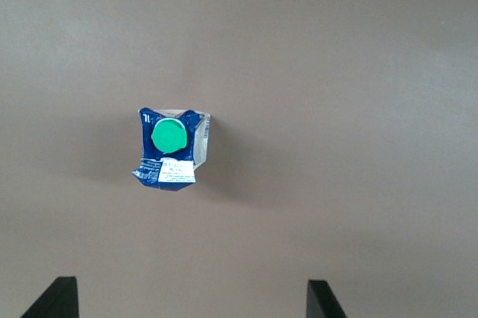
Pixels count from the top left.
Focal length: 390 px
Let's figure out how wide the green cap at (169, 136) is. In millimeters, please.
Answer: 33 mm.
